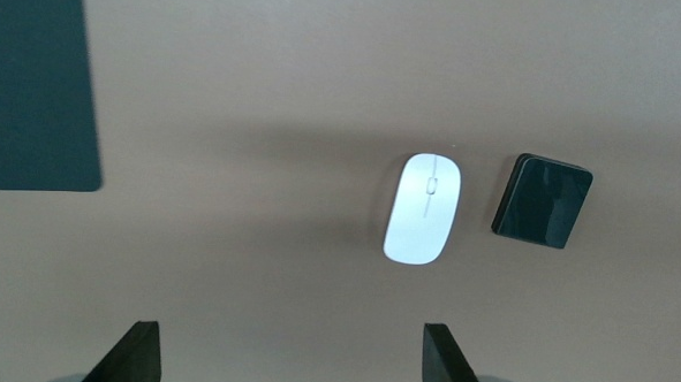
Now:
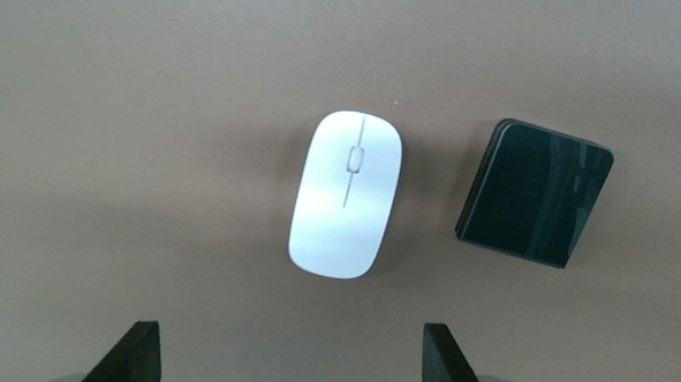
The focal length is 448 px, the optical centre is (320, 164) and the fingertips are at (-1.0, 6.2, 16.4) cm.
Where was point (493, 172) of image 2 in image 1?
[518, 189]
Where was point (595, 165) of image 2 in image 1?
[581, 182]
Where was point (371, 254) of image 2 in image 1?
[440, 247]
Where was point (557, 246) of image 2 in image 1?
[557, 235]
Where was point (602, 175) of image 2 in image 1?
[585, 188]
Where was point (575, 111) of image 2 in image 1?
[568, 147]
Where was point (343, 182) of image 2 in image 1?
[424, 201]
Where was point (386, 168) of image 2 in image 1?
[451, 190]
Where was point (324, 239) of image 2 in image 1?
[409, 239]
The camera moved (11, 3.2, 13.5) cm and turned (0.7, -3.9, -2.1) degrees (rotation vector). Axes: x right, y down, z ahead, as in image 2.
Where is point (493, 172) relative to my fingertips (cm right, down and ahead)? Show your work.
In image 1: (518, 189)
Lens distortion: small
With the camera's turn undone = (518, 189) rotated by (-0.7, 3.9, 2.1) degrees = (555, 203)
Disparity in x = 555 − 493 = 62 px
Pixels from centre = 555 − 320 = 235 px
Depth = (focal length × move right − pixels from centre × move ahead) / disparity = (448 × 11 − 235 × 13.5) / 62 = (4928 − 3172.5) / 62 = 1755.5 / 62 = 28.3 cm
Right of the camera = (x − centre x) × depth / focal length = (493 − 320) × 28.3 / 448 = 10.9 cm
Down from the camera = (y − centre y) × depth / focal length = (172 − 164) × 28.3 / 448 = 0.5 cm
From the fingertips = (right, down, depth) − fingertips = (10.9, 0.5, 28.3) − (-1.0, 6.2, 16.4) = (11.9, -5.7, 11.9) cm
Between the fingers? no
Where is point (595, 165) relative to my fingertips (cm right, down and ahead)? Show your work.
In image 1: (581, 182)
Lens distortion: small
With the camera's turn undone = (581, 182) rotated by (-0.7, 3.9, 2.1) degrees = (623, 199)
Disparity in y = 199 − 165 = 34 px
Pixels from centre = 199 − 164 = 35 px
Depth = (focal length × move down − pixels from centre × move ahead) / disparity = (448 × 3.2 − 35 × 13.5) / 34 = (1433.6 − 472.5) / 34 = 961.1 / 34 = 28.3 cm
Right of the camera ≈ 17.6 cm
Down from the camera ≈ 0.0 cm
From the fingertips = (right, down, depth) − fingertips = (17.6, 0.0, 28.3) − (-1.0, 6.2, 16.4) = (18.6, -6.2, 11.9) cm
Between the fingers? no
